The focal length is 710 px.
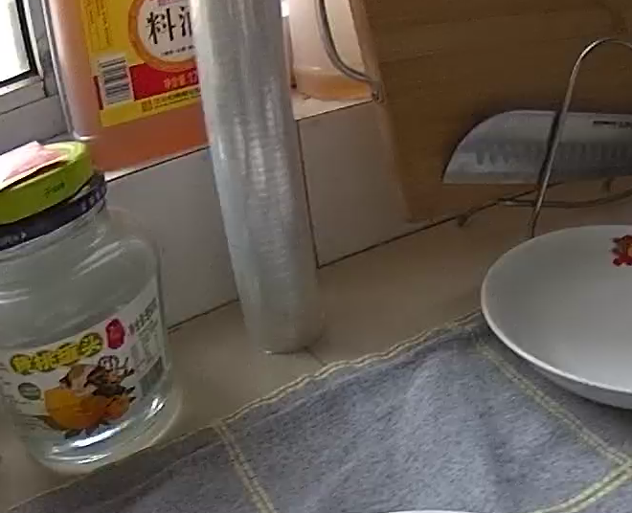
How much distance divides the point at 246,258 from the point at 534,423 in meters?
0.178

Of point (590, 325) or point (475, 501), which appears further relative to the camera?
point (590, 325)

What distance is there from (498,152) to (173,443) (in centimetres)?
25.5

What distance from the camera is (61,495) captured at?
12.89 inches

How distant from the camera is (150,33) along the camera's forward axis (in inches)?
15.93

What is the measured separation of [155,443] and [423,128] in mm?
231

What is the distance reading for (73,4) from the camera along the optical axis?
0.389 m

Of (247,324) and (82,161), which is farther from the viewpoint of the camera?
(247,324)

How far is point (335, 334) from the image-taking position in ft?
1.394

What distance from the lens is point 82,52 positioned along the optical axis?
0.401m

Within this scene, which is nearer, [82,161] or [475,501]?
[475,501]

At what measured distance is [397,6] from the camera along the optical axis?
0.403 meters

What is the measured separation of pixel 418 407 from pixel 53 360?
175 millimetres

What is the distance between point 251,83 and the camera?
354 millimetres

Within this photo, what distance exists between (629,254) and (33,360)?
350 mm

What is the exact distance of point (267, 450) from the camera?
0.333 metres

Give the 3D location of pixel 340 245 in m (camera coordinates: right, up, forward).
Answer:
(0.017, 0.008, 0.508)

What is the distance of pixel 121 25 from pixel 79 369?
204mm

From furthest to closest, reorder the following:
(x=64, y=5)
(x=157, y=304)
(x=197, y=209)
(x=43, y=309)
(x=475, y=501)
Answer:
1. (x=197, y=209)
2. (x=64, y=5)
3. (x=157, y=304)
4. (x=43, y=309)
5. (x=475, y=501)

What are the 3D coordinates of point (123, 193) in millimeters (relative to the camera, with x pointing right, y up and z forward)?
(-117, 41, 420)

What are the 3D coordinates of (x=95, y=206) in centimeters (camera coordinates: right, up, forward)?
(-10.5, 2.7, 32.7)

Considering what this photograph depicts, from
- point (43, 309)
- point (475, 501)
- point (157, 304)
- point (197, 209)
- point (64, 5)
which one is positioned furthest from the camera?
point (197, 209)

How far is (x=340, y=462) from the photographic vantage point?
0.319 m
